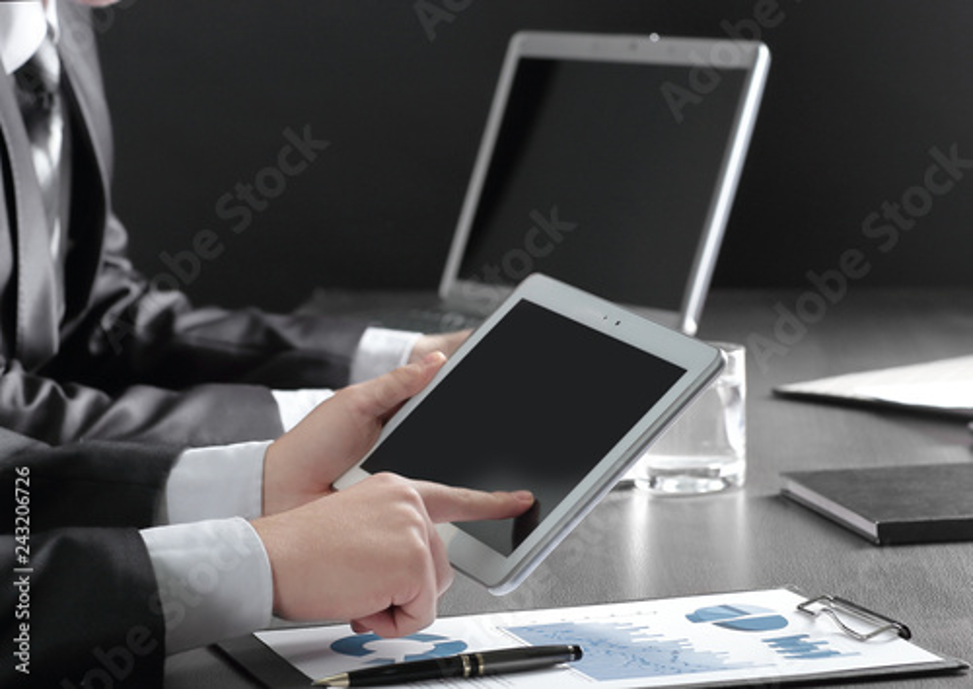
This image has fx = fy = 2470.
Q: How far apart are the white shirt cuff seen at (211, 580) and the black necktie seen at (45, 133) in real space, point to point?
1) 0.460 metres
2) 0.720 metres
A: 2
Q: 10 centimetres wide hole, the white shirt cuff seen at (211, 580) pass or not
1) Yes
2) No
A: 1
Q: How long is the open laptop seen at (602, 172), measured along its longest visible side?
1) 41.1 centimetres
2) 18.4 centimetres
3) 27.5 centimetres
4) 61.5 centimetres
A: 1
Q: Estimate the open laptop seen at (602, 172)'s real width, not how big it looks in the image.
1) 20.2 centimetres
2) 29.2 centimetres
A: 2
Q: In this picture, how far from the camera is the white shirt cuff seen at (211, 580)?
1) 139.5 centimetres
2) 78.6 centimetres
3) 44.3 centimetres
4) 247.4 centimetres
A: 1
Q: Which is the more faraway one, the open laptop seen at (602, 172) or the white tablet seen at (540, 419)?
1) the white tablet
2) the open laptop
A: 2
